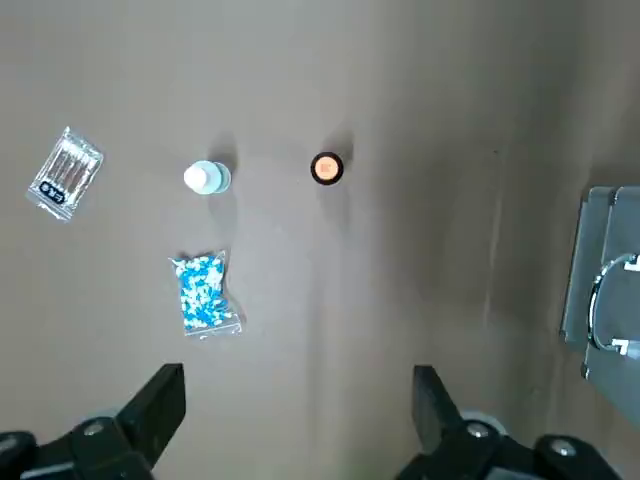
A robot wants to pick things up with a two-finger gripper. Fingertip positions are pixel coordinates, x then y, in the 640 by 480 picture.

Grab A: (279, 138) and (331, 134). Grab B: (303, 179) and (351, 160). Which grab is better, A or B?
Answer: B

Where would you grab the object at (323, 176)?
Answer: [[307, 183], [346, 153]]

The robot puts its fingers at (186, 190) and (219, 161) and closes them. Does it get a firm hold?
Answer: Yes

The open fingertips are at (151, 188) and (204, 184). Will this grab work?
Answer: No

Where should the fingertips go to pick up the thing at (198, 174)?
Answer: [[204, 154], [205, 200]]

